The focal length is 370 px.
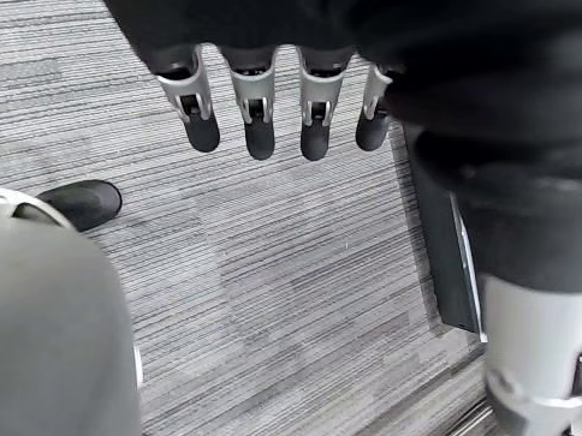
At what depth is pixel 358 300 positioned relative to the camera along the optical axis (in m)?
0.732

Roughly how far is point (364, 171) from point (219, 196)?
0.933 feet

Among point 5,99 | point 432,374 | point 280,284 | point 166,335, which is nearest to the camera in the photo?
point 5,99

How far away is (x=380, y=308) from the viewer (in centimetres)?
75.4

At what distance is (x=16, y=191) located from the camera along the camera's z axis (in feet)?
1.671

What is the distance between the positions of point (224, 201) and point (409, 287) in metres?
0.432

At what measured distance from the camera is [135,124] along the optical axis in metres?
0.560

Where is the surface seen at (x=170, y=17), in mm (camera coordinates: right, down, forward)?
(-25, -41, 82)

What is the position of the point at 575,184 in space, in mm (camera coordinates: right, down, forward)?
(33, -4, 43)

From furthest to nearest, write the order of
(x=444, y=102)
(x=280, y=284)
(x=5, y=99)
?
(x=280, y=284)
(x=5, y=99)
(x=444, y=102)

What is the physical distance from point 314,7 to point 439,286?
2.737ft

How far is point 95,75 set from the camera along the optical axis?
1.768 ft

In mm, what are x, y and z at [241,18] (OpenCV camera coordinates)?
(-10, -39, 77)

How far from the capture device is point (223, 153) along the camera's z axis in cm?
61.2

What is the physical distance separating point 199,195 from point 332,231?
250 millimetres

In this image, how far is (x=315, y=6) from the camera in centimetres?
6.3

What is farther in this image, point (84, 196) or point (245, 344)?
point (245, 344)

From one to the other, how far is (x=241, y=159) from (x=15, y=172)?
0.972ft

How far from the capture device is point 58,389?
0.127 m

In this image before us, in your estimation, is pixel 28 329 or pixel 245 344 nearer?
pixel 28 329

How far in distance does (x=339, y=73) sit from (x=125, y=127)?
490 millimetres

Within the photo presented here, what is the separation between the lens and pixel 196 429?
2.006ft

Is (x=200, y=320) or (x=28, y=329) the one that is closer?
(x=28, y=329)
